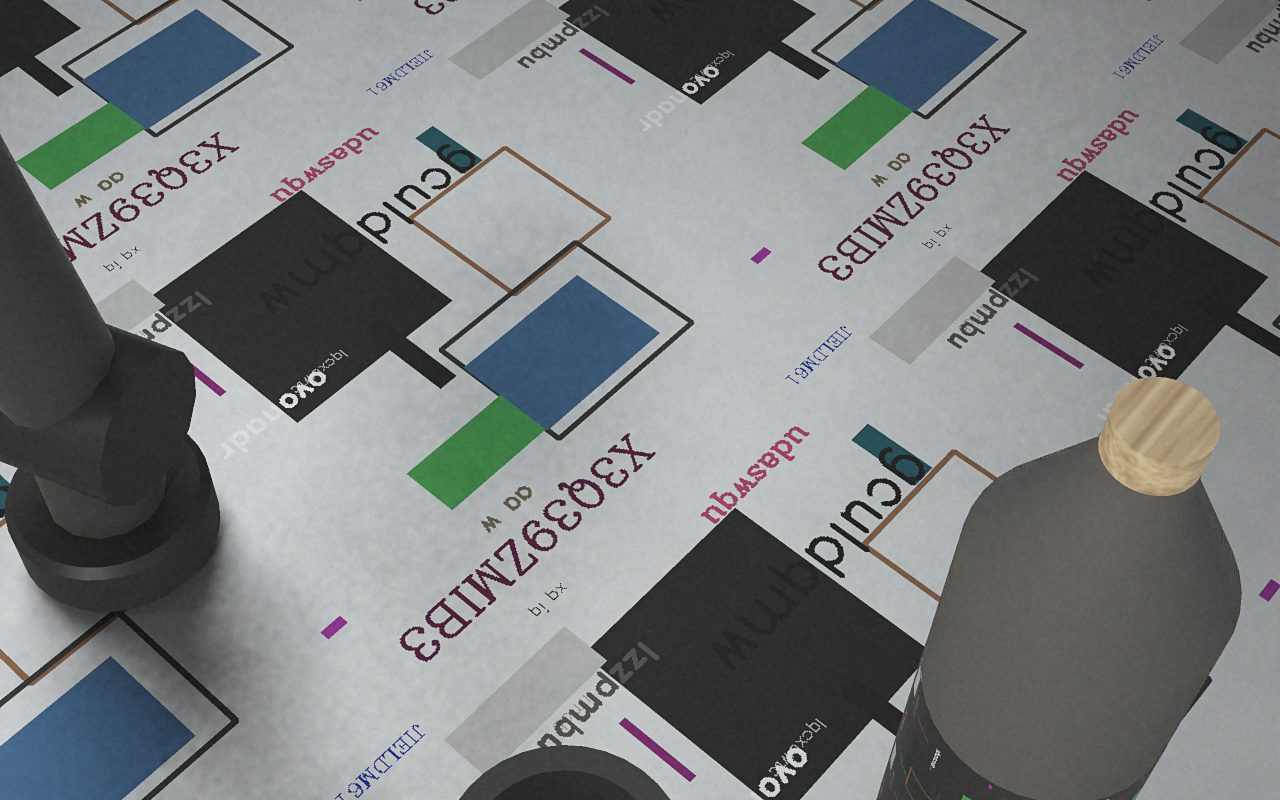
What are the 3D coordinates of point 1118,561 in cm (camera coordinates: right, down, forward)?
(13.8, 4.7, 51.2)

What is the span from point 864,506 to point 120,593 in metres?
0.345

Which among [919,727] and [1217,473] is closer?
[919,727]

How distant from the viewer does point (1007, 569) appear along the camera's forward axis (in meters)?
0.536

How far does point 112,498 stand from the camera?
0.728 meters

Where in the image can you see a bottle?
(1075, 616)

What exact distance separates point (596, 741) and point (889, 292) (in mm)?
299

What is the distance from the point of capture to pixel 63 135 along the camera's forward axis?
38.66 inches

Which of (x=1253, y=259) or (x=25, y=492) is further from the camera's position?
(x=1253, y=259)

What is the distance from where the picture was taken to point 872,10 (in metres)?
1.064

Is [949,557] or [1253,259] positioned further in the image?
[1253,259]

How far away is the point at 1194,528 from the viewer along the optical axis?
513 mm

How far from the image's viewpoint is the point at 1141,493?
1.633 ft

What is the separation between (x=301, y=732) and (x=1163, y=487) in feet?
1.374

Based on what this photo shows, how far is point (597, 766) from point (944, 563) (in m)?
0.211

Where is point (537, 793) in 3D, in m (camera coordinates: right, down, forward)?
(-0.042, 0.160, 0.722)

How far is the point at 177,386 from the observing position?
74.9 centimetres

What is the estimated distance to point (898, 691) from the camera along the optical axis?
78.9cm
